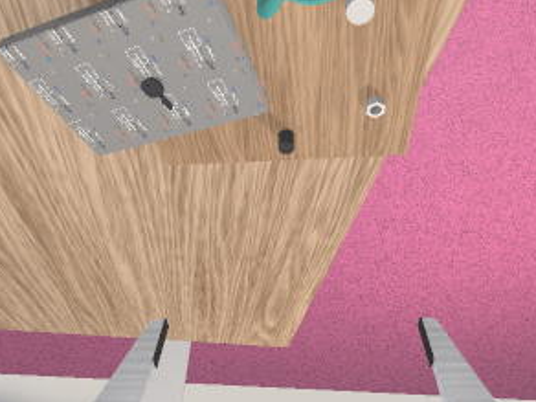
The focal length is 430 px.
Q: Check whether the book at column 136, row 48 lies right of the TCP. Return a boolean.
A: false
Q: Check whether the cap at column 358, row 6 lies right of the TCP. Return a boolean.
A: true
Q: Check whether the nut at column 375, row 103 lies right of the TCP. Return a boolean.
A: true
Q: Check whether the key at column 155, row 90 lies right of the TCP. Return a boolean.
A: false
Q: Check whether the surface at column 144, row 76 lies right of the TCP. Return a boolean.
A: false
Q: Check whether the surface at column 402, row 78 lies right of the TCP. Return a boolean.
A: true
